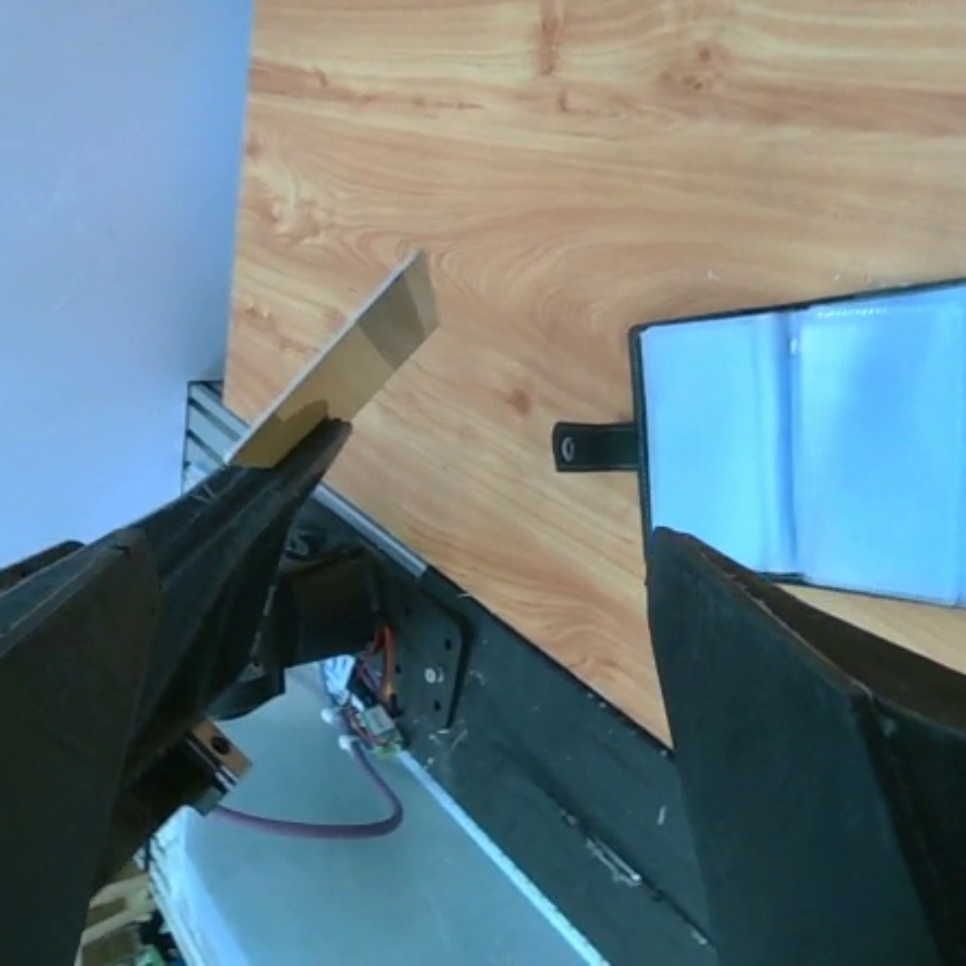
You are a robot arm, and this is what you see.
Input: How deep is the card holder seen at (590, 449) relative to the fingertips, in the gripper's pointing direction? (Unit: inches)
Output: 6.7 in.
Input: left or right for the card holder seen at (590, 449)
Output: Right.
